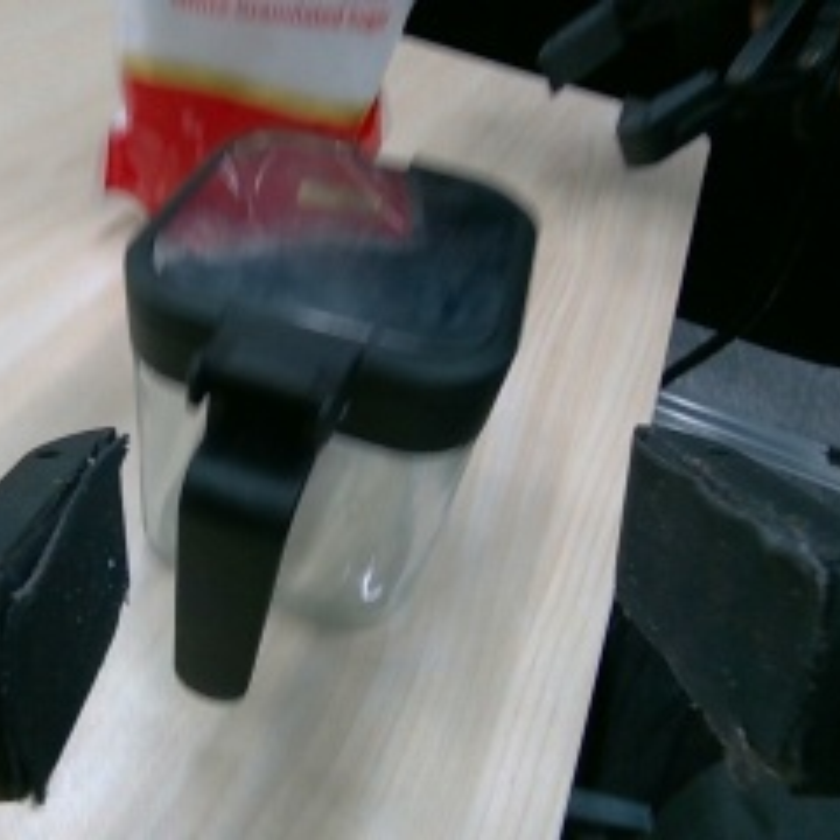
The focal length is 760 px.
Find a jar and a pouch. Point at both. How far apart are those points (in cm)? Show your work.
Jar: pixel (327, 383), depth ~ 12.0 cm
Pouch: pixel (250, 68), depth ~ 24.7 cm
Gap in the image plane ~ 11.1 cm
Depth gap = 24.7 - 12.0 = 12.7 cm
Distance = sqrt(gap in the image plane**2 + depth gap**2) = sqrt(11.1**2 + 12.7**2) = 16.9 cm
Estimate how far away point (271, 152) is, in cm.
17.5
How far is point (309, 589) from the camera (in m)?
0.181
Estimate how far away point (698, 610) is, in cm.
8.2
